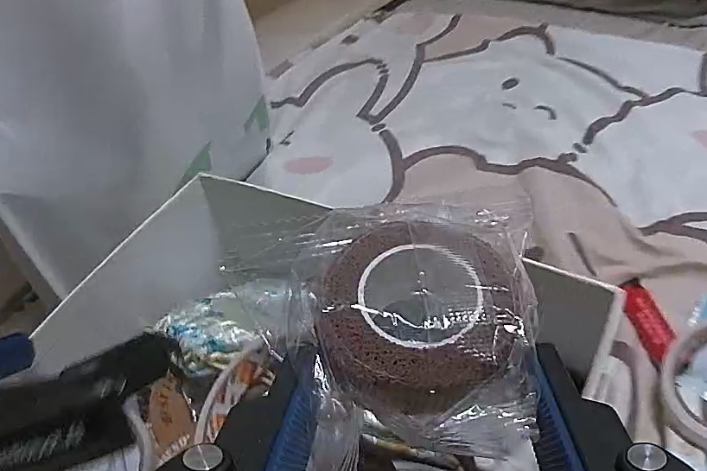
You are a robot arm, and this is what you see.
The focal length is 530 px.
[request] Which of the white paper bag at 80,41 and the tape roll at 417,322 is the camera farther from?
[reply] the white paper bag
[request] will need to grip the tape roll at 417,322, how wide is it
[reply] approx. 4.7 cm
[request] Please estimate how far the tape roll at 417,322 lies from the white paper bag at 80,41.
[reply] approx. 31.9 cm
